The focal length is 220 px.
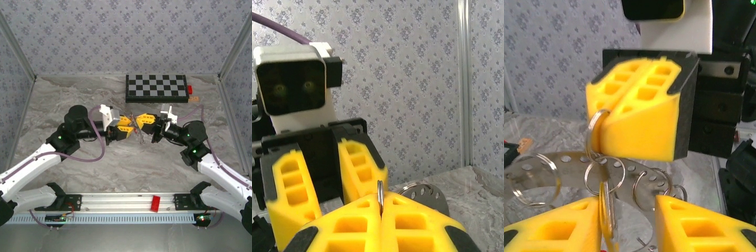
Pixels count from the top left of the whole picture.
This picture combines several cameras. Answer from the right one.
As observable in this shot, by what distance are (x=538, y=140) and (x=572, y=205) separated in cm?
62.0

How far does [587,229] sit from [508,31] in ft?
2.640

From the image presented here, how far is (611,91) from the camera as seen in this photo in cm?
11.6

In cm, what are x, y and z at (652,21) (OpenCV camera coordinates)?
(1.5, -6.8, 14.3)

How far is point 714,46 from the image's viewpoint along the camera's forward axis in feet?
0.641

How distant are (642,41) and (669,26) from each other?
0.023m

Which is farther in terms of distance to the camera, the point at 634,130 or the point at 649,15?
the point at 649,15

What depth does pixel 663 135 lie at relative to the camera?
0.101 m

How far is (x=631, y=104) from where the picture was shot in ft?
0.324

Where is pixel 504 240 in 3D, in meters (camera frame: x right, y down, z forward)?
(-0.034, 0.032, 0.059)

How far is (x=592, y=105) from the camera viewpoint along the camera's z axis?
10.3 centimetres

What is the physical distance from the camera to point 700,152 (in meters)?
0.156

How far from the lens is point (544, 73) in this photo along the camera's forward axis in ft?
2.479

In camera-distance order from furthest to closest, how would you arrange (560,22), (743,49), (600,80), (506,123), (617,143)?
1. (506,123)
2. (560,22)
3. (743,49)
4. (600,80)
5. (617,143)

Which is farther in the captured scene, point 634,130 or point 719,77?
point 719,77

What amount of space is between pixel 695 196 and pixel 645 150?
1.446 feet

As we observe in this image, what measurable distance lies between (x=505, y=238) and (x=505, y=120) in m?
0.778

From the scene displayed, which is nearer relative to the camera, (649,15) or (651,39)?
(649,15)

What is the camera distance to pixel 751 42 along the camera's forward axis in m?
0.215

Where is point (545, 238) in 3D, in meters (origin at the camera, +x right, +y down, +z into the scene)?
(-0.027, 0.036, 0.070)

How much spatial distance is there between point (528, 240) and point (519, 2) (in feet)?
2.508

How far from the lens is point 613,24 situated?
24.91 inches

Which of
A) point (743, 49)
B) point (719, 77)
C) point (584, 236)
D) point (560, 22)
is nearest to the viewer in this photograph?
point (584, 236)
